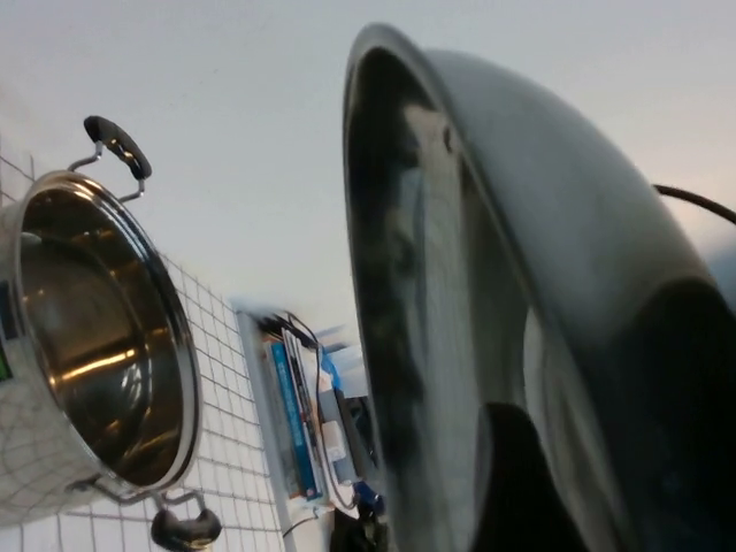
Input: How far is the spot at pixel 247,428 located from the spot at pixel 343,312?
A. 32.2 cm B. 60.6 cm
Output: A.
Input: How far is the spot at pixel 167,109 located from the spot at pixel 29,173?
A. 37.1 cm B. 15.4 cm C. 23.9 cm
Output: B.
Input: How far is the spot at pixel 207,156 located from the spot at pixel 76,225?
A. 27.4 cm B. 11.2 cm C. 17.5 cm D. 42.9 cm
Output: A.
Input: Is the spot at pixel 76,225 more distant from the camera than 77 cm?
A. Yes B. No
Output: B.
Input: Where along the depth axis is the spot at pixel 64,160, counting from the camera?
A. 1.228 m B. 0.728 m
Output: B.
